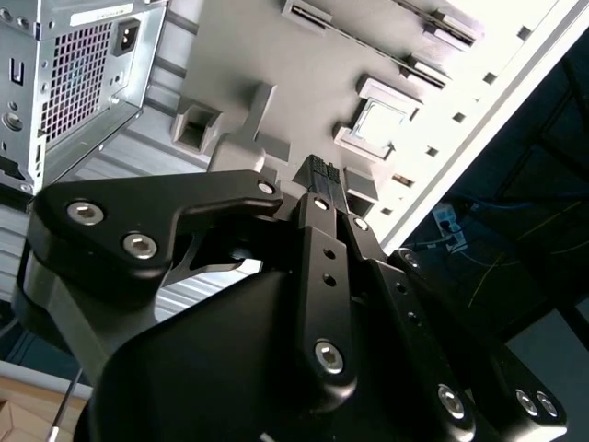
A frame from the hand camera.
Input: the bright square near (378, 122) or pixel (486, 405) nearer to camera
Output: pixel (486, 405)
Input: pixel (50, 58) or pixel (566, 337) nearer to camera
Output: pixel (50, 58)
Input: pixel (421, 321) or pixel (562, 380) nearer to camera
Output: pixel (421, 321)
Input: pixel (556, 208) or pixel (45, 31) nearer to camera
Output: pixel (45, 31)
Input: What's the length of the vector from pixel (45, 31) to the bright square near (378, 122)? In millimeters, please. Leave out the unit.
Output: 252
Input: How far does pixel (50, 58) sit from pixel (566, 337)? In millimeters, please. Leave out the unit.
Output: 1954
